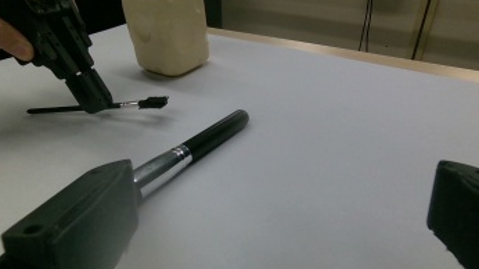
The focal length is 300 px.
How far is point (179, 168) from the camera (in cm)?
23.7
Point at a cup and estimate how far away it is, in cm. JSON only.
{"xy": [162, 6], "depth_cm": 33.9}
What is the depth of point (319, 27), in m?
1.486
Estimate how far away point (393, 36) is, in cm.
134.9
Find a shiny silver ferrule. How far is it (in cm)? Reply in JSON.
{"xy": [165, 165], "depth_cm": 22.8}
